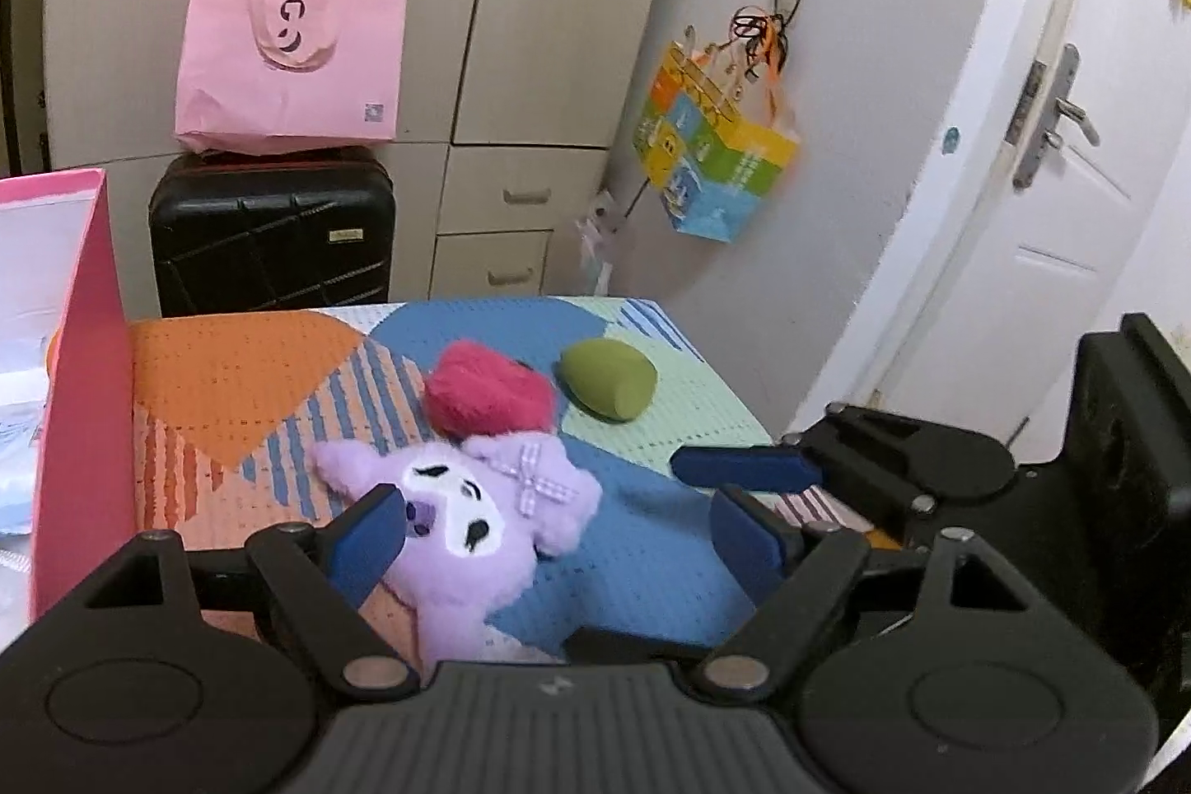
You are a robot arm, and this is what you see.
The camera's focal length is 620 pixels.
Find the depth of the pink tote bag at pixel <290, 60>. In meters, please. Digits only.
0.71
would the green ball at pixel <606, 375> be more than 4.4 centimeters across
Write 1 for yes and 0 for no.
1
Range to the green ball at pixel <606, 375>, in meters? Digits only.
0.32
